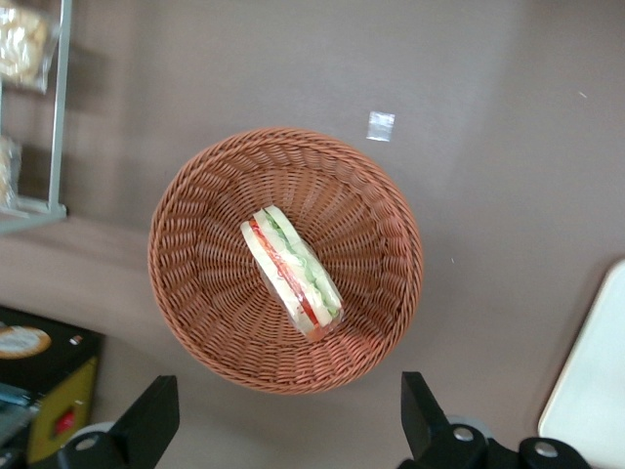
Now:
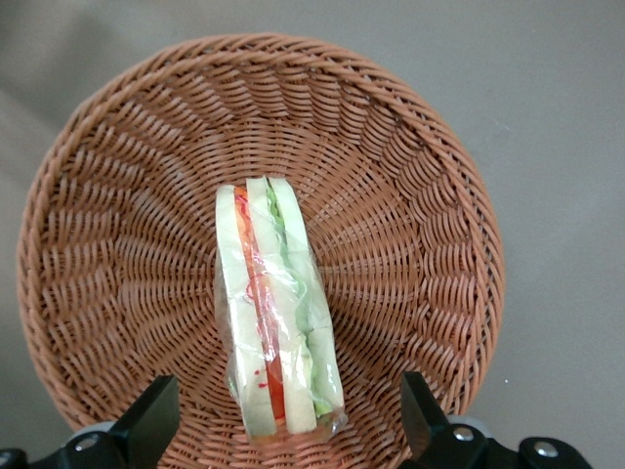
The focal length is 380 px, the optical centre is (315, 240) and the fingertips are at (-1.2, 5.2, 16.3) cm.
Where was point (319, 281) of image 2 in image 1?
[312, 254]
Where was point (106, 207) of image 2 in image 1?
[189, 229]
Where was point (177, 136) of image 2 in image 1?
[225, 181]
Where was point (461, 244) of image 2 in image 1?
[398, 238]
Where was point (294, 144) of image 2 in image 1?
[296, 178]
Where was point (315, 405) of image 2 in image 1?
[329, 311]
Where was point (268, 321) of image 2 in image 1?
[294, 284]
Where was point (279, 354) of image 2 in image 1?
[305, 296]
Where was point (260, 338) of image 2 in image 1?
[293, 293]
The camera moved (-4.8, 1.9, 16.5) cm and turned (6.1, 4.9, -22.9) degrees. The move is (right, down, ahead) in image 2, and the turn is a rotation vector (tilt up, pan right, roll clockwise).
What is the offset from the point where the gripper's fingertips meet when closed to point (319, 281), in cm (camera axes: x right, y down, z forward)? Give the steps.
Match in image 1: (312, 254)
Lens distortion: small
Corrected for the turn = (312, 254) rotated by (-6.1, -4.9, 22.9) degrees = (267, 285)
Parallax in x = 267 − 319 = -52 px
Pixels from centre = 267 − 315 = -48 px
Depth = (focal length × move right − pixels from centre × move ahead) ÷ parallax = (380 × (-4.8) − (-48) × 16.5) ÷ (-52) = (-1824 − (-792)) ÷ (-52) = -1032 ÷ (-52) = 19.8 cm
Right of the camera = (x − centre x) × depth ÷ focal length = (319 − 315) × 19.8 ÷ 380 = 0.2 cm
Down from the camera = (y − centre y) × depth ÷ focal length = (281 − 240) × 19.8 ÷ 380 = 2.1 cm
Offset = (right, down, depth) − fingertips = (0.2, 2.1, 19.8) − (-1.2, 5.2, 16.3) = (1.4, -3.1, 3.5) cm
Would closing now pinch that exact spot? no
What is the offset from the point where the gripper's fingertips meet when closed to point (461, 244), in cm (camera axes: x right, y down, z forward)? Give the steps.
Match in image 1: (398, 238)
Lens distortion: small
Corrected for the turn = (398, 238) rotated by (-6.1, -4.9, 22.9) degrees = (352, 303)
Parallax in x = 352 − 461 = -109 px
Pixels from centre = 352 − 315 = 37 px
Depth = (focal length × move right − pixels from centre × move ahead) ÷ parallax = (380 × (-4.8) − 37 × 16.5) ÷ (-109) = (-1824 − 610.5) ÷ (-109) = -2434.5 ÷ (-109) = 22.3 cm
Right of the camera = (x − centre x) × depth ÷ focal length = (461 − 315) × 22.3 ÷ 380 = 8.6 cm
Down from the camera = (y − centre y) × depth ÷ focal length = (244 − 240) × 22.3 ÷ 380 = 0.2 cm
Offset = (right, down, depth) − fingertips = (8.6, 0.2, 22.3) − (-1.2, 5.2, 16.3) = (9.8, -5.0, 6.0) cm
Would closing now pinch that exact spot? no
